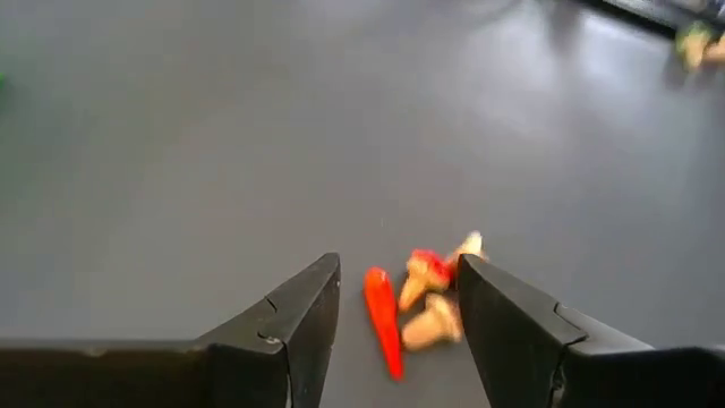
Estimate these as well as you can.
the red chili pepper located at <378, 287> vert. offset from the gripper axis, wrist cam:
Down: 2.0 inches.
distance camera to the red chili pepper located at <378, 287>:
7.6 inches.
